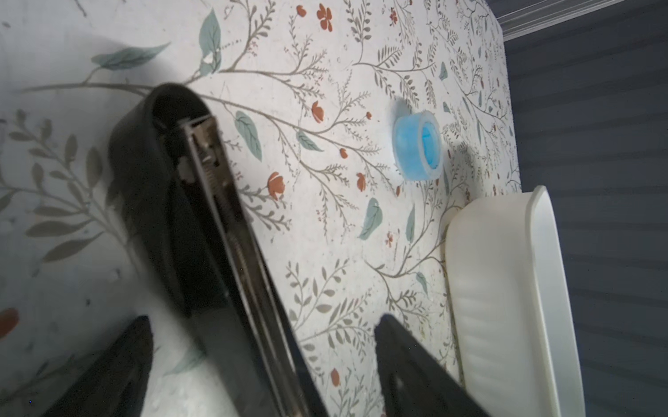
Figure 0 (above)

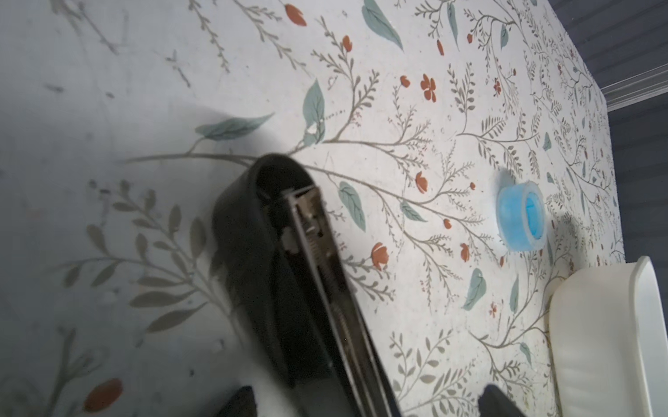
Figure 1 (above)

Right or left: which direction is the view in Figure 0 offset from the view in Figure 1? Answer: right
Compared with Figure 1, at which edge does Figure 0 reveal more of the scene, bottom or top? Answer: bottom
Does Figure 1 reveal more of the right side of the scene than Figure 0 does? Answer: no
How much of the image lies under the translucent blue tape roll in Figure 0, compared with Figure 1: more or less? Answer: more
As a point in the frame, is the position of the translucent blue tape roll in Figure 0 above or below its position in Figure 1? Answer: above
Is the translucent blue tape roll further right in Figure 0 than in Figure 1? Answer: no
